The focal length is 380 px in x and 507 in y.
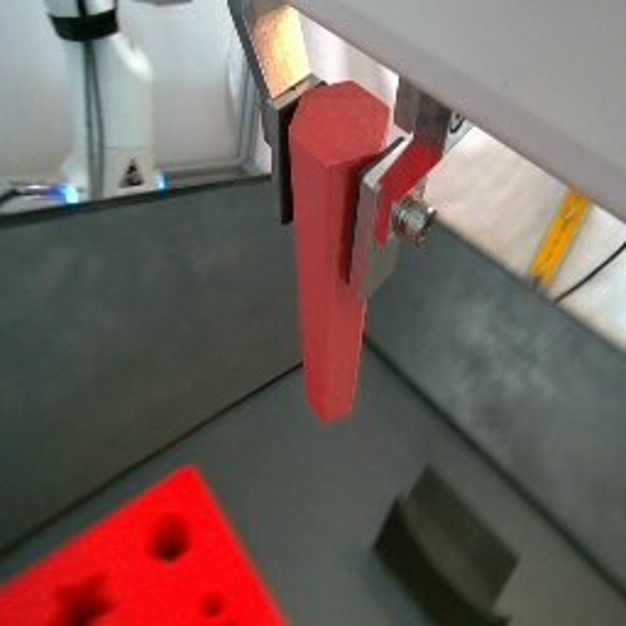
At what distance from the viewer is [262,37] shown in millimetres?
113

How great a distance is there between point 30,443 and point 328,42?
794 millimetres

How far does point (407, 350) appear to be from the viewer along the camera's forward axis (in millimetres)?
624

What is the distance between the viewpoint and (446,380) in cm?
59.1

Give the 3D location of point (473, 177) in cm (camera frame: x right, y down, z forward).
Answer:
(30.2, -18.7, 68.7)

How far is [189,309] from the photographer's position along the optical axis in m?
0.463

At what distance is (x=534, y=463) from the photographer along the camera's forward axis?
52.3cm

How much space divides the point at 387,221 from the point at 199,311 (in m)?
0.390

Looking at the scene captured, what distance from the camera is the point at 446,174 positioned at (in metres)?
0.717

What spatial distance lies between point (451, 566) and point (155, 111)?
0.940m

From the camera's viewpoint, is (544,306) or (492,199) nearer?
(544,306)

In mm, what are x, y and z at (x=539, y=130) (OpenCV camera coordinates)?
(39, -23, 63)

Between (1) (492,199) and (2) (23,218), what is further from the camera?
(1) (492,199)

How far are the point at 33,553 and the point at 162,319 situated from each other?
20.2 cm

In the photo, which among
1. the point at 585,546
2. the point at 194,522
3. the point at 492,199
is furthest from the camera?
the point at 492,199

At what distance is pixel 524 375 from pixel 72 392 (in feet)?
1.903

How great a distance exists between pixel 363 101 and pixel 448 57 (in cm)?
5.9

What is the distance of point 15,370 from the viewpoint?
34.5cm

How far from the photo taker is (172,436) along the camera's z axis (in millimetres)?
437

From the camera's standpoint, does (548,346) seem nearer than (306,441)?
No

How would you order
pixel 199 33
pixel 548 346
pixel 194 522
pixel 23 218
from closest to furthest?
pixel 194 522 < pixel 23 218 < pixel 548 346 < pixel 199 33

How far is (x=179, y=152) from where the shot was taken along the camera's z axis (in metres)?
1.010

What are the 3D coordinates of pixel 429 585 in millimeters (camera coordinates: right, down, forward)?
(122, 200, 374)
